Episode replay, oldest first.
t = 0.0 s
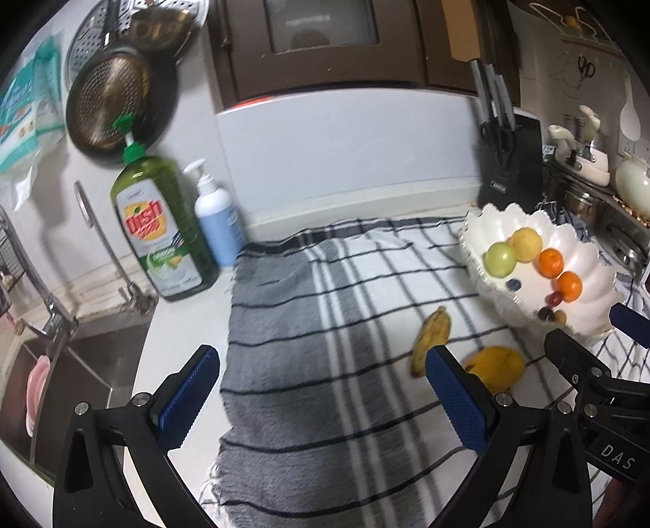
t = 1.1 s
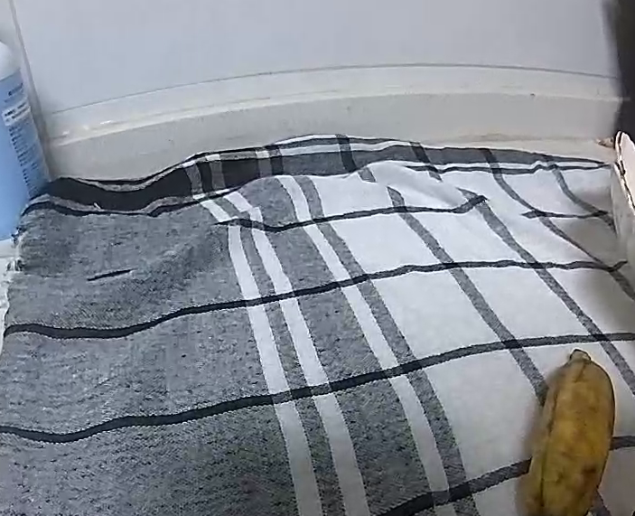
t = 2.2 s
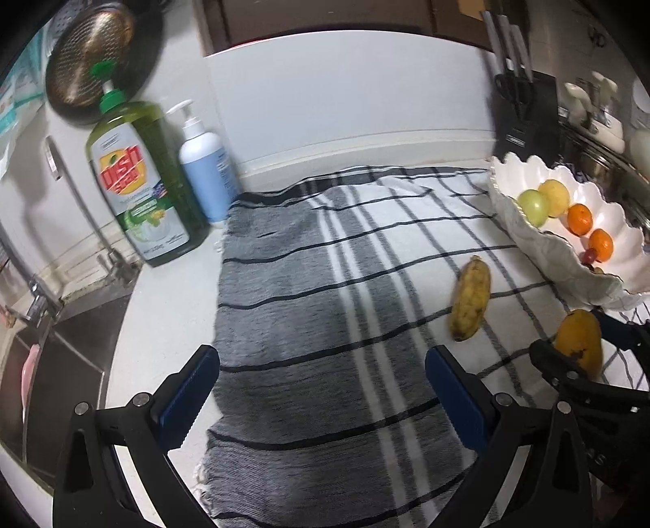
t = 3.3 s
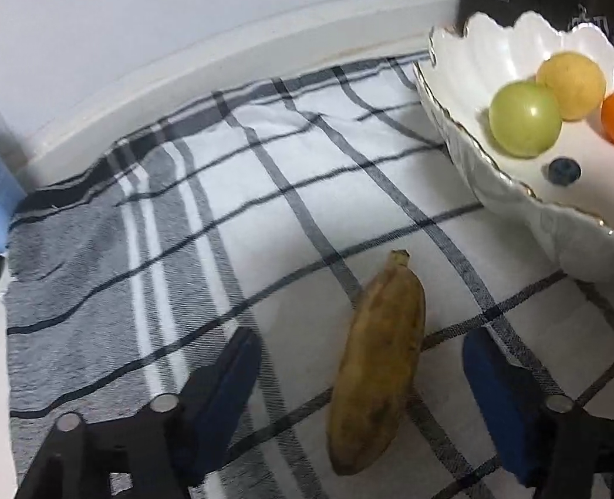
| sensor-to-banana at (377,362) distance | 12.5 cm. |
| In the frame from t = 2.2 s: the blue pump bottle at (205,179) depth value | 27.7 cm. |
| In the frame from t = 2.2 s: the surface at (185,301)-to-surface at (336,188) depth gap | 9.6 cm. |
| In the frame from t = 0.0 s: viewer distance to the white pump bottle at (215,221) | 33.6 cm. |
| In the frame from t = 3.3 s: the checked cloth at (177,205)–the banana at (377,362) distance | 17.8 cm. |
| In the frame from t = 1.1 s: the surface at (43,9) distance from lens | 30.9 cm. |
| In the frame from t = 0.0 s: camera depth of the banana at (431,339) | 22.4 cm. |
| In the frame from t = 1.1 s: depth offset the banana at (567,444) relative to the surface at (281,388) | -4.9 cm. |
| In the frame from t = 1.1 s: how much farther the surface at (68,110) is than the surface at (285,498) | 17.4 cm. |
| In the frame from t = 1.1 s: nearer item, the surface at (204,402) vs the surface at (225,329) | The surface at (204,402). |
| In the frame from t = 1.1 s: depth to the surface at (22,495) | 16.2 cm. |
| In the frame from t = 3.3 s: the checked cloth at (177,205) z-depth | 24.0 cm. |
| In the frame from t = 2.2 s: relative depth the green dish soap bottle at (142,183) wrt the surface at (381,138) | -14.6 cm. |
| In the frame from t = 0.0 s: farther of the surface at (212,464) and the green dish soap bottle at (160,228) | The green dish soap bottle at (160,228). |
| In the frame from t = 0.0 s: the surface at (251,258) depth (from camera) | 38.4 cm. |
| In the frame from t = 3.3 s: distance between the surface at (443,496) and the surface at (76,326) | 21.6 cm. |
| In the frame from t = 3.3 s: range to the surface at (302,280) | 18.4 cm. |
